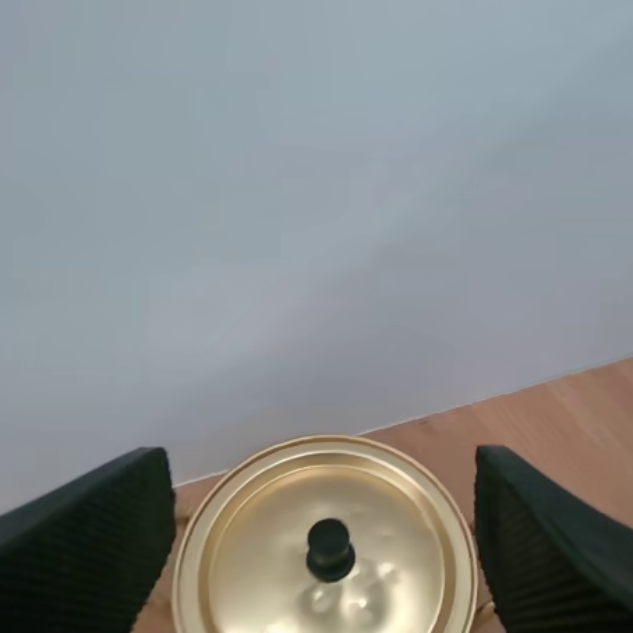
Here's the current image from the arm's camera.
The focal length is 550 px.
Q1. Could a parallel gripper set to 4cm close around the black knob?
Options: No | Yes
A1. Yes

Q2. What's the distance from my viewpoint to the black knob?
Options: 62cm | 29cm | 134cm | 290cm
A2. 29cm

